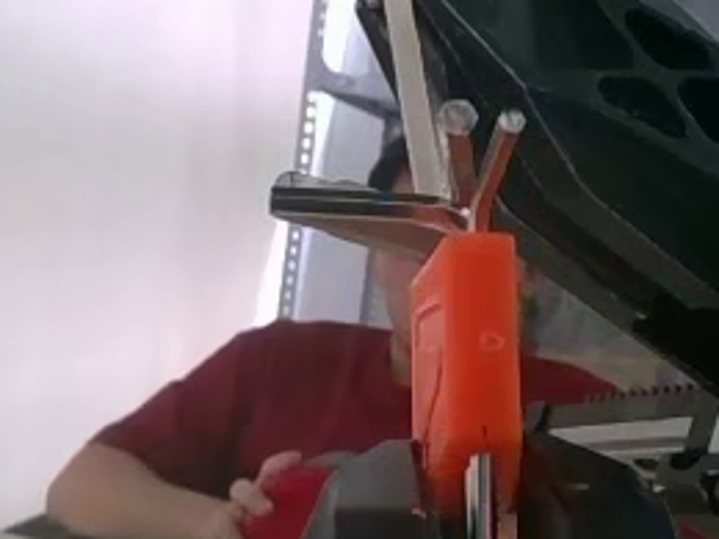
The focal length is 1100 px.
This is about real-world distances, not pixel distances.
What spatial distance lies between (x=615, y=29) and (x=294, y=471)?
0.807 metres

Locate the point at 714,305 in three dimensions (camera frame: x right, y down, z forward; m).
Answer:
(0.037, 0.004, 0.115)

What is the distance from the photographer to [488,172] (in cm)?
9.2

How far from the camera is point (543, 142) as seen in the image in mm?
103

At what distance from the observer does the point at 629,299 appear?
0.393 feet

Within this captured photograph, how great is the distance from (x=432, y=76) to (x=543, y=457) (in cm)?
3.8

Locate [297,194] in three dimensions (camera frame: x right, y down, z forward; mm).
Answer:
(-5, -6, 96)

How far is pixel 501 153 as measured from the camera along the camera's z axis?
0.092 meters

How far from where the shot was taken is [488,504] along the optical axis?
8.5cm

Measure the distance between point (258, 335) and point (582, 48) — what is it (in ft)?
3.403

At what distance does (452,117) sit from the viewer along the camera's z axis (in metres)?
0.097

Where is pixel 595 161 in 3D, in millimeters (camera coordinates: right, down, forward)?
(22, -10, 102)

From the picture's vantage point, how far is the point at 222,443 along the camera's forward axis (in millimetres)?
1056

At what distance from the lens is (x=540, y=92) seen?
100 millimetres

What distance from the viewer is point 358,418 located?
1056mm
